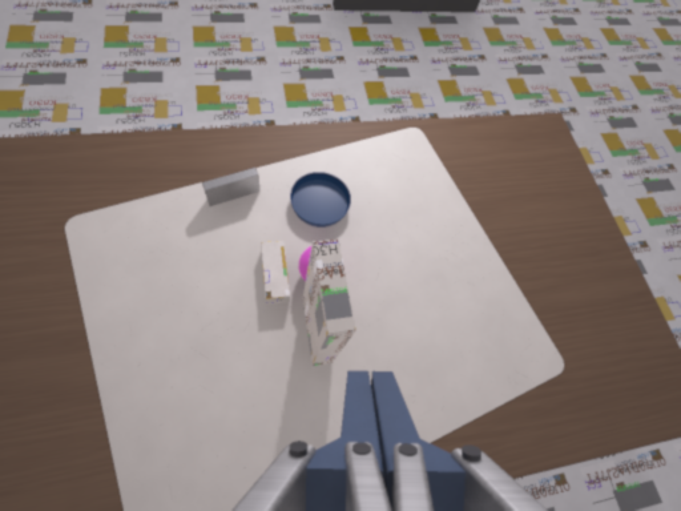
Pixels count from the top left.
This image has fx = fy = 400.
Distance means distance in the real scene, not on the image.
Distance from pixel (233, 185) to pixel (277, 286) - 143 mm
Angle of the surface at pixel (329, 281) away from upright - 90 deg
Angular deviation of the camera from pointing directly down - 25 deg
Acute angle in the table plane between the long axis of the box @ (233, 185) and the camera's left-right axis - 25 deg
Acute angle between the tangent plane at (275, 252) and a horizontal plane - 0 deg
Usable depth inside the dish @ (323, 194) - 14 mm
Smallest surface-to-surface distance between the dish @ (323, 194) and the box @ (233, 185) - 41 mm
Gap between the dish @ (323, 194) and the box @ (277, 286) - 42 mm
